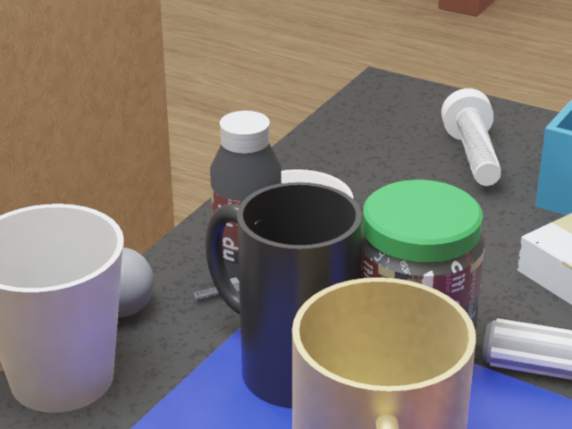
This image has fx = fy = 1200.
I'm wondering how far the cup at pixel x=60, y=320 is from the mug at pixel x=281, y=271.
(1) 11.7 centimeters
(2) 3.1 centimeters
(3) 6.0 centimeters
1
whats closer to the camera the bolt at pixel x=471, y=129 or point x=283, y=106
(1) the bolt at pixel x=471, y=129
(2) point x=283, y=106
1
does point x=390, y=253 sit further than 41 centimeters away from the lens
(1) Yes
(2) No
1
